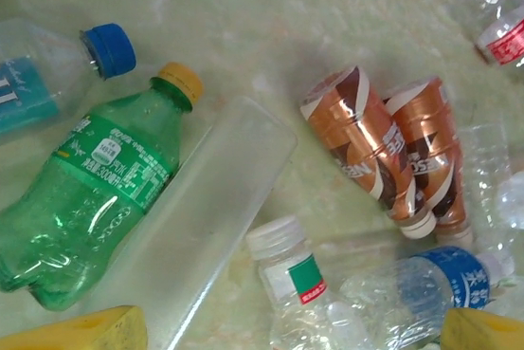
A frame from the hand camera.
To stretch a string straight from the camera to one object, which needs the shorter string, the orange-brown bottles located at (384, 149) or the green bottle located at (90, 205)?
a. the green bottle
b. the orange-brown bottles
a. the green bottle
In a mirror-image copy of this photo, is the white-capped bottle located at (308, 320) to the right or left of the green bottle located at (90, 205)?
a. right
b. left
b. left
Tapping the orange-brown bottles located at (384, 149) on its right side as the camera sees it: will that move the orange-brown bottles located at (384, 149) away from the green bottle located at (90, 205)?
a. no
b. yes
a. no
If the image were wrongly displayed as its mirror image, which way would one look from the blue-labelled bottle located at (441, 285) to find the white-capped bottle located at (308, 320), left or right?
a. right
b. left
a. right
